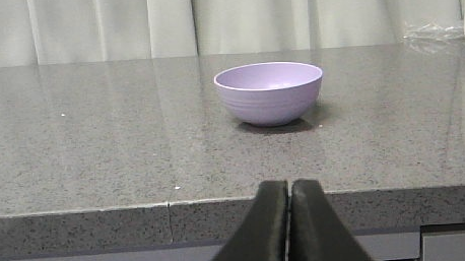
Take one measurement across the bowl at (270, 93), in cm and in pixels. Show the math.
Real span ≈ 11.5 cm
Endpoints: (218, 93), (318, 93)
Span in the image = 318 - 218 = 100 px
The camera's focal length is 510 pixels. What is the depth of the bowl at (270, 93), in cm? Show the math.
Depth = focal length × real span / span in the image = 510 × 11.5 / 100 = 58.6 cm
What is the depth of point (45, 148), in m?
0.585
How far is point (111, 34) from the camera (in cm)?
103.8
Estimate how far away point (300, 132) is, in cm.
58.4
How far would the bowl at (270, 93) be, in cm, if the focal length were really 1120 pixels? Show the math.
Depth = focal length × real span / span in the image = 1120 × 11.5 / 100 = 128.8 cm
